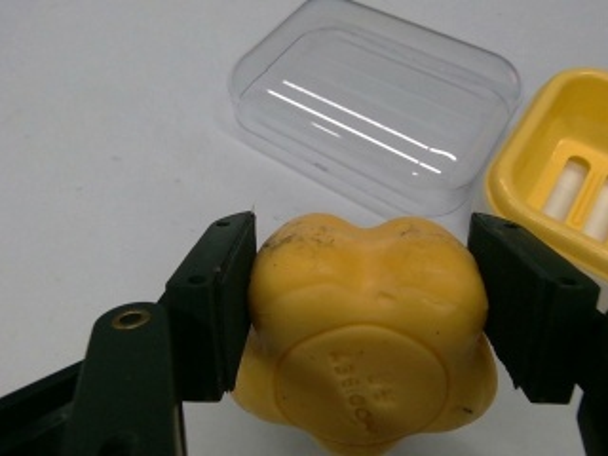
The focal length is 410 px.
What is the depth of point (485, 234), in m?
0.092
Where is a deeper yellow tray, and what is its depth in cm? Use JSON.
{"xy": [607, 177], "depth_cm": 18.4}
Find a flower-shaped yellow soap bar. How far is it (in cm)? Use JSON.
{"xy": [367, 367], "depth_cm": 7.9}
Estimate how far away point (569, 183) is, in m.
0.183
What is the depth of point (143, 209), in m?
0.191
